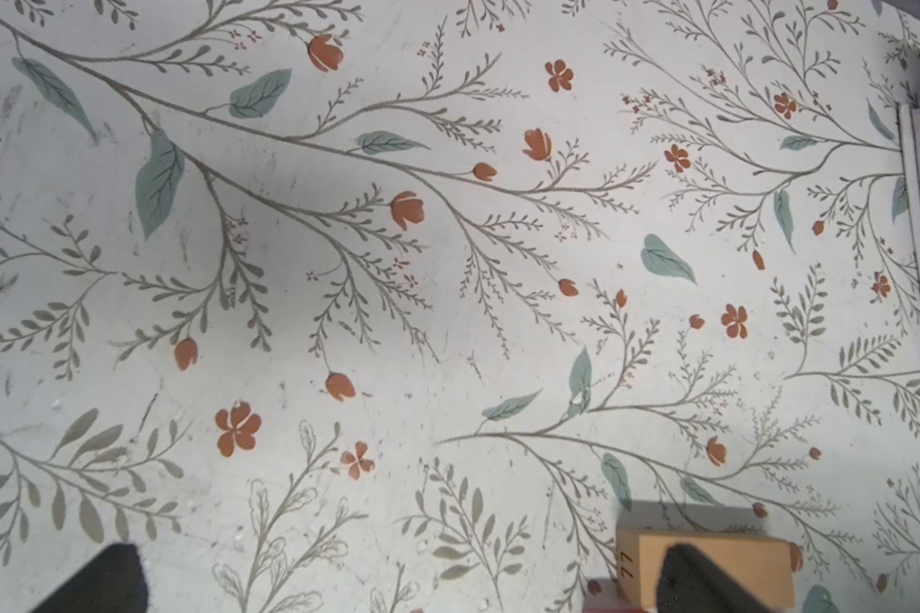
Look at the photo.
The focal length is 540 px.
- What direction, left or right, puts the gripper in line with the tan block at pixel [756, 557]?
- right
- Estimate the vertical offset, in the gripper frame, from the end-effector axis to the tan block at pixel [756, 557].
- down 11.4 centimetres
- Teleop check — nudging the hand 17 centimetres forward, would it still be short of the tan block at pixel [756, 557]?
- nope
